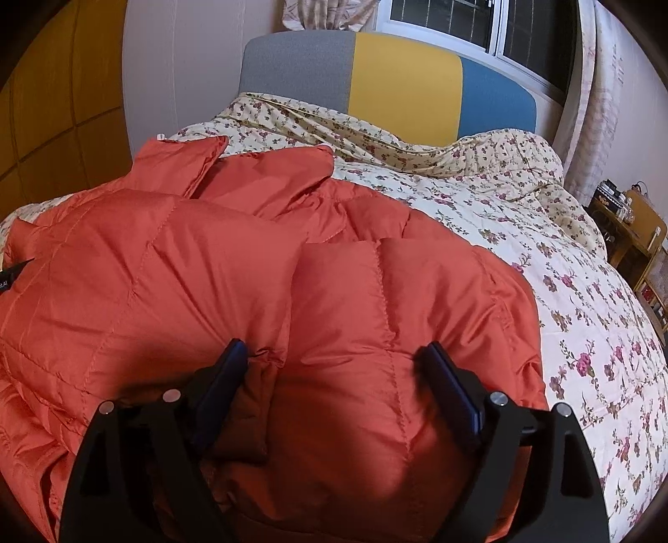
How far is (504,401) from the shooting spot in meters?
0.063

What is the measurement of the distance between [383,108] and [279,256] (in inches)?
30.63

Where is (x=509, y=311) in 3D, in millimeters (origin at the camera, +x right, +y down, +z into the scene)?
(101, 18, 122)

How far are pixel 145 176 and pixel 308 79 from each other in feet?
2.376

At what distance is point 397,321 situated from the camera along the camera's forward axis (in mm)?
112

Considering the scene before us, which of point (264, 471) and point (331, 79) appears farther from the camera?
point (331, 79)

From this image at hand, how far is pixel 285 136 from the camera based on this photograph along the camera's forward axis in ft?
2.320

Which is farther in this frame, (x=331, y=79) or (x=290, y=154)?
(x=331, y=79)

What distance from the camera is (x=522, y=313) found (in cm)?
12.2

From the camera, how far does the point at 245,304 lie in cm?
10.9

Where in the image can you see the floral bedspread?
[563, 334]

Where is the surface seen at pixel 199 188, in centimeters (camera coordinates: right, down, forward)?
(-10.4, -7.1, 17.0)

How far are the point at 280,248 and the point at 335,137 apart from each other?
69.8 centimetres

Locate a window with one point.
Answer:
[479, 25]

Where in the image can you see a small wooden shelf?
[638,238]

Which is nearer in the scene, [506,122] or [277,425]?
[277,425]

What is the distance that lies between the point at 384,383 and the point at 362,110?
0.815 meters

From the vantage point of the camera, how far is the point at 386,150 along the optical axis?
2.198 feet

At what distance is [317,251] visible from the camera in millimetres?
140

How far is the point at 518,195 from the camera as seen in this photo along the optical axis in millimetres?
678
